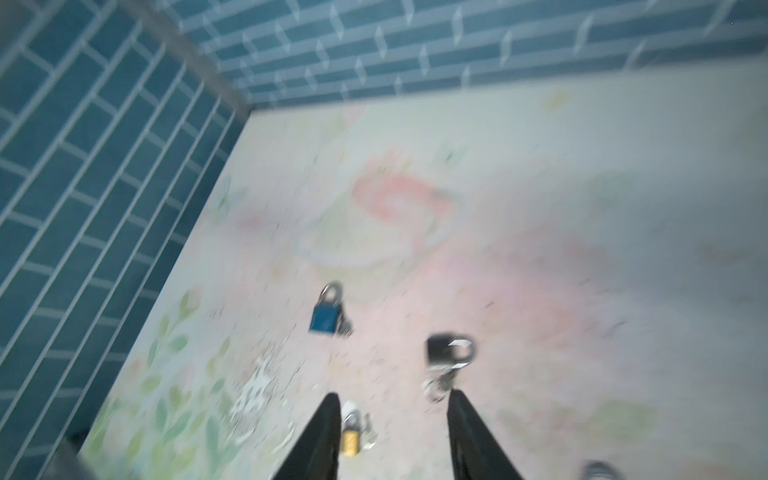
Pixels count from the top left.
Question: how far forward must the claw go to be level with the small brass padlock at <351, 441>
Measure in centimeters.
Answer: 11.9 cm.

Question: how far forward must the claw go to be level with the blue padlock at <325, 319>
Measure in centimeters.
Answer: 22.3 cm.

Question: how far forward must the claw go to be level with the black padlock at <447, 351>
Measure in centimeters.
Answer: 15.3 cm.

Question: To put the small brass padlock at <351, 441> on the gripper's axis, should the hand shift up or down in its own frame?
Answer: Down.

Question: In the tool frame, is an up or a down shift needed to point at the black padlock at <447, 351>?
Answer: Down.

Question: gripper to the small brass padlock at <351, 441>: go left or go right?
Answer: Left.

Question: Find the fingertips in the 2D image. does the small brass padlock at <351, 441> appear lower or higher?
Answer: Lower.

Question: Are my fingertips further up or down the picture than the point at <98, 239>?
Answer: Down.

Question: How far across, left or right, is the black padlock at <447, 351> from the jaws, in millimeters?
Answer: 63 mm right.

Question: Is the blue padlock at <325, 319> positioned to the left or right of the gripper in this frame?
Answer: Left.

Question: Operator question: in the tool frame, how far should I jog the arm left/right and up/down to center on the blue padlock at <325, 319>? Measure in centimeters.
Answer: 8.4 cm left, then 15.0 cm down.

